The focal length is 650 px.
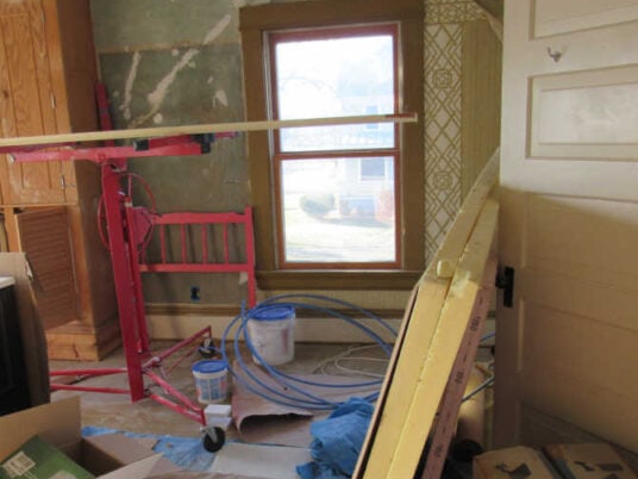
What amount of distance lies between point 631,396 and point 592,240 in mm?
451

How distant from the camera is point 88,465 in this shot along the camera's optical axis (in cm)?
240

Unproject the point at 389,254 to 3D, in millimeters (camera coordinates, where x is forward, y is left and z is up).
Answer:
(4366, -472, -104)

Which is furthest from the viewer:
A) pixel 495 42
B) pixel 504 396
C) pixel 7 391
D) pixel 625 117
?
pixel 495 42

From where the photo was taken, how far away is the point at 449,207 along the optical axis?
13.8 feet

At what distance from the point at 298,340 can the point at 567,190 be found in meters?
2.84

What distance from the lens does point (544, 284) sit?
81.0 inches

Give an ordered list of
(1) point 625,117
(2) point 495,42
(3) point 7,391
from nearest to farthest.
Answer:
1. (1) point 625,117
2. (3) point 7,391
3. (2) point 495,42

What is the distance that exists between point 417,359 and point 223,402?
2.30m

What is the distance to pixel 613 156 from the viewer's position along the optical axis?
71.5 inches

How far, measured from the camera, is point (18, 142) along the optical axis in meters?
2.79

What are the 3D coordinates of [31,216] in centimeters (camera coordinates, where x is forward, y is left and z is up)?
(388, 176, 14)

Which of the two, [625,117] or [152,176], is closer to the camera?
[625,117]

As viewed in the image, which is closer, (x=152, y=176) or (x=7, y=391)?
(x=7, y=391)

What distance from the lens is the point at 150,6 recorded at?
170 inches

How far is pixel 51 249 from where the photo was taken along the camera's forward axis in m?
4.02

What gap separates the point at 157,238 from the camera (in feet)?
15.0

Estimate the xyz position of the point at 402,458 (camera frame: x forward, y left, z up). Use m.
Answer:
(1.26, -0.17, -0.43)

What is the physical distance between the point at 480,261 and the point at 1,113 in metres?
3.68

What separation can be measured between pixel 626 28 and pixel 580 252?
61 cm

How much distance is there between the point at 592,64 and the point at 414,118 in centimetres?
91

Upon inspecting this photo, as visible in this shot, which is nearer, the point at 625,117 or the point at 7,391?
the point at 625,117

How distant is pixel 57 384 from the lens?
12.4 feet
